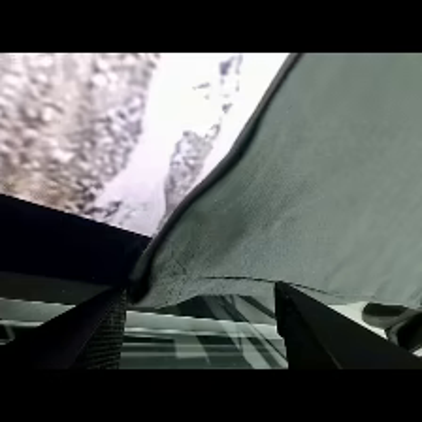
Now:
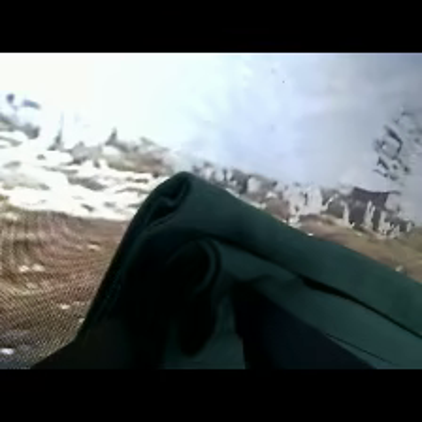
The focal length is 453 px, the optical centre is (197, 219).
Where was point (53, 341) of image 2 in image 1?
on the gripper
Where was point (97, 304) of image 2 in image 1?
on the gripper
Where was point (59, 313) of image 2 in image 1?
on the gripper
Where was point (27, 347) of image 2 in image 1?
on the gripper
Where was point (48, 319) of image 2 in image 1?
on the gripper
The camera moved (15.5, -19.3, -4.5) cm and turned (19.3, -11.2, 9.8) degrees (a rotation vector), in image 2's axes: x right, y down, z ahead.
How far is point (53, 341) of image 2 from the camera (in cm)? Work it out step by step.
Same point in image 1: it moves with the camera, so can't triangulate
Depth by eye ≈ 11.8 cm
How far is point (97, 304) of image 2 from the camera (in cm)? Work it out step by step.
Same point in image 1: it moves with the camera, so can't triangulate
Depth by eye ≈ 14.3 cm
